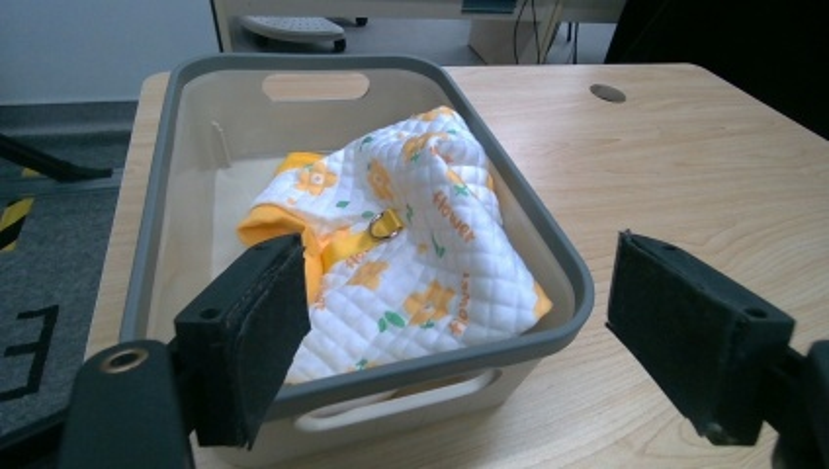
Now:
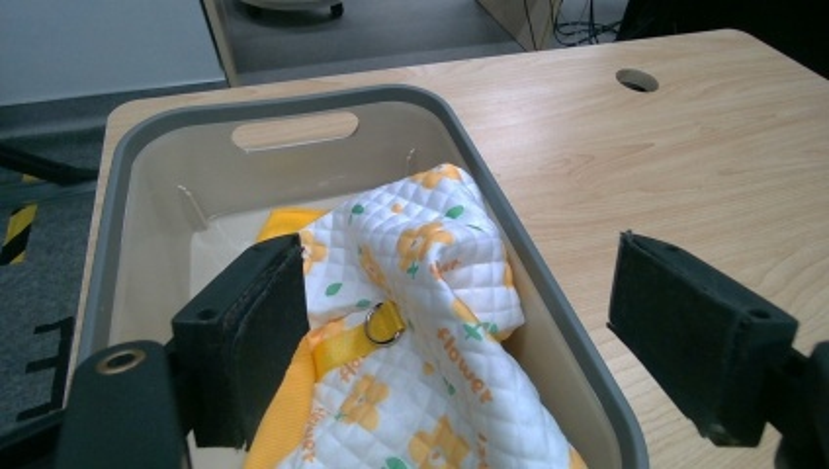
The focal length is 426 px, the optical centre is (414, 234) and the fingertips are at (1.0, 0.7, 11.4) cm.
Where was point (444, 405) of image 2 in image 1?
[435, 272]
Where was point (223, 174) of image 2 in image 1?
[251, 119]
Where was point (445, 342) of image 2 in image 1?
[439, 203]
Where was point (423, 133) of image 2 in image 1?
[423, 98]
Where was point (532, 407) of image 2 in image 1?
[505, 245]
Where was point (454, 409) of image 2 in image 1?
[443, 269]
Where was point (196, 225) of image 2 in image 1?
[221, 163]
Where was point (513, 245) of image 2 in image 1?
[494, 165]
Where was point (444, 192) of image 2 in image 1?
[441, 122]
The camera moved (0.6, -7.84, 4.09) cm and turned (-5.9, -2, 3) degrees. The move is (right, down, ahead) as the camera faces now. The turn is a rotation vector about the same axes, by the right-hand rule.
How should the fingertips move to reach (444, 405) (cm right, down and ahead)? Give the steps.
In image 1: (435, 272)
Lens distortion: small
Without the rotation = (435, 272) rotated by (5.9, 2, -3) degrees = (451, 227)
Parallax in y = 227 − 405 = -178 px
Pixels from centre = 227 − 234 = -7 px
Depth = (focal length × move down − pixels from centre × move ahead) / parallax = (426 × (-7.84) − (-7) × 4.09) / (-178) = (-3339.84 − (-28.63)) / (-178) = -3311.21 / (-178) = 18.6 cm
Right of the camera = (x − centre x) × depth / focal length = (444 − 414) × 18.6 / 426 = 1.3 cm
Down from the camera = (y − centre y) × depth / focal length = (405 − 234) × 18.6 / 426 = 7.5 cm
Offset = (right, down, depth) − fingertips = (1.3, 7.5, 18.6) − (1.0, 0.7, 11.4) = (0.3, 6.8, 7.2) cm
Would the fingertips close on that exact spot? no
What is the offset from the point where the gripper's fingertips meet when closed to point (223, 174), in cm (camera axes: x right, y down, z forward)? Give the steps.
In image 1: (251, 119)
Lens distortion: small
Without the rotation = (251, 119) rotated by (5.9, 2, -3) degrees = (256, 81)
Parallax in y = 81 − 174 = -93 px
Pixels from centre = 81 − 234 = -153 px
Depth = (focal length × move down − pixels from centre × move ahead) / parallax = (426 × (-7.84) − (-153) × 4.09) / (-93) = (-3339.84 − (-625.77)) / (-93) = -2714.07 / (-93) = 29.2 cm
Right of the camera = (x − centre x) × depth / focal length = (223 − 414) × 29.2 / 426 = -13.1 cm
Down from the camera = (y − centre y) × depth / focal length = (174 − 234) × 29.2 / 426 = -4.1 cm
Offset = (right, down, depth) − fingertips = (-13.1, -4.1, 29.2) − (1.0, 0.7, 11.4) = (-14.1, -4.8, 17.8) cm
Would the fingertips close on that exact spot? no
